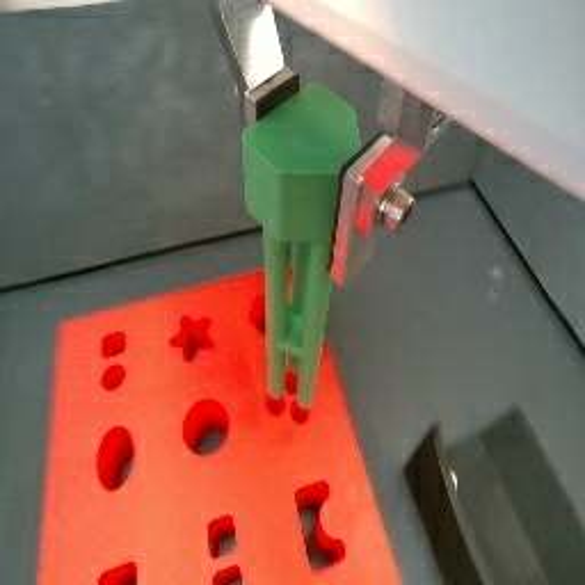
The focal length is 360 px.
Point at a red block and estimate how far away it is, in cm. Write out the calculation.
Pixel: (138, 490)
Edge pixels: (51, 429), (353, 429)
Span in the image = 353 − 51 = 302 px
Physical span ≈ 23.6 cm
Distance = focal length × physical span / span in the image = 360 × 23.6 / 302 = 28.1 cm
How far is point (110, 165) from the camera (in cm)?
39.8
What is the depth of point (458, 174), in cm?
49.8
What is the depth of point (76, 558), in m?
0.24
